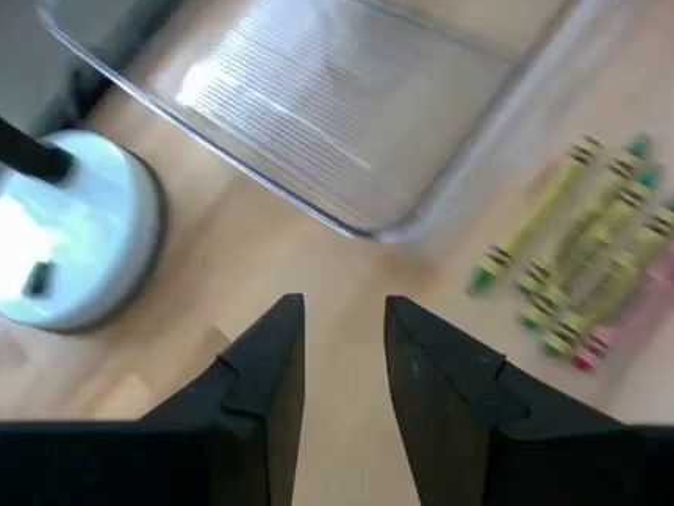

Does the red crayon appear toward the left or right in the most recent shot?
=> Right
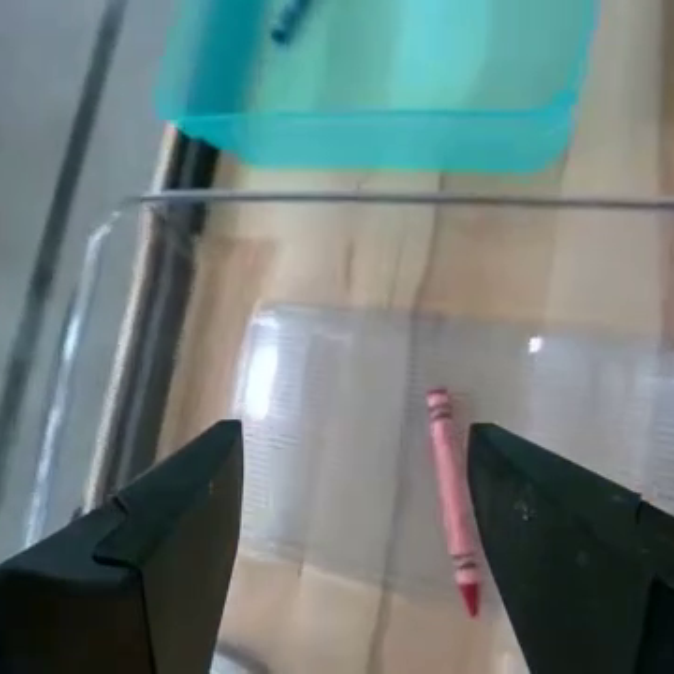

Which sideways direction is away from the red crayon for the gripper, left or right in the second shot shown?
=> Left
